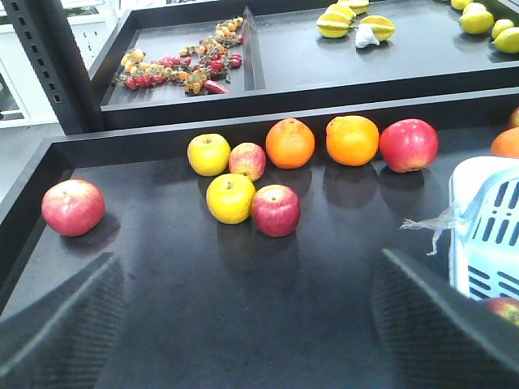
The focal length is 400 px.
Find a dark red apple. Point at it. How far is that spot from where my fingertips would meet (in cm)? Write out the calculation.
Where the fingertips would meet: at (250, 276), depth ~ 12.0 cm
Dark red apple: at (73, 204), depth ~ 62.8 cm
Forward = object depth - fingertip depth = 62.8 - 12.0 = 50.8 cm
Right of the fingertips ~ -27.5 cm
Down from the fingertips ~ 1.3 cm
Total distance = sqrt(forward**2 + right**2 + down**2) = sqrt(50.8**2 + (-27.5)**2 + 1.3**2) = 57.8 cm
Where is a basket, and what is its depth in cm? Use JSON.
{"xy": [483, 184], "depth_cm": 37.6}
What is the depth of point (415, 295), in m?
0.090
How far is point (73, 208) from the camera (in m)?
0.627
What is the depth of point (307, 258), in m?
0.588
